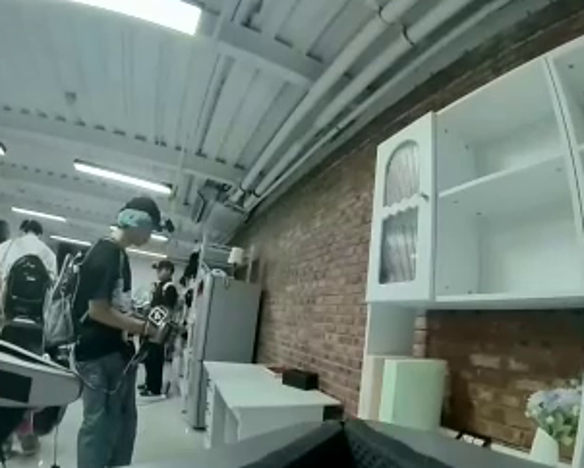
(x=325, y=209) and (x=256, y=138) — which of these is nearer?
(x=325, y=209)

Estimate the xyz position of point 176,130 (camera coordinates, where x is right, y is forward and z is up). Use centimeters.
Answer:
(-122.2, 305.2, 109.3)

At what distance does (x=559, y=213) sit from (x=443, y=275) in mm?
405

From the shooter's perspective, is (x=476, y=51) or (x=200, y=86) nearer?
(x=476, y=51)

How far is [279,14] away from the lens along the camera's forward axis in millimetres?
1660

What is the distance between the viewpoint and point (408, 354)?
1.013m

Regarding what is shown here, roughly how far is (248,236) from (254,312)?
1.541m

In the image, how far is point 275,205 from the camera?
3.398 metres

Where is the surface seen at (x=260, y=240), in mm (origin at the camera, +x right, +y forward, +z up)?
(-390, 3608, -79)

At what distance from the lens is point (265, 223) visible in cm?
358.9

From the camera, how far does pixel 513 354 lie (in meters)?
0.707

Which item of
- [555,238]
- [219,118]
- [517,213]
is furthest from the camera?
[219,118]

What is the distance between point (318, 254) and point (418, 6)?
165.6cm

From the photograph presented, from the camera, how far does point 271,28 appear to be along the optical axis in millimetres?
1765

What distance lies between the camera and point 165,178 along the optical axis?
3.844m

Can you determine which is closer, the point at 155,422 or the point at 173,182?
the point at 155,422

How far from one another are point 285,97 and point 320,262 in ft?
4.526

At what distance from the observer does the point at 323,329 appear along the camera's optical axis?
5.972 feet

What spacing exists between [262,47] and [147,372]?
12.029 ft

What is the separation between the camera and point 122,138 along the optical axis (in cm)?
321.4

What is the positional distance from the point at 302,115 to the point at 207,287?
1.755 meters

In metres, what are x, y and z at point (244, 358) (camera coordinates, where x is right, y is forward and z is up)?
(-0.498, 2.759, -1.217)

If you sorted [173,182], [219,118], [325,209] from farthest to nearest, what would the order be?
[173,182] > [219,118] > [325,209]
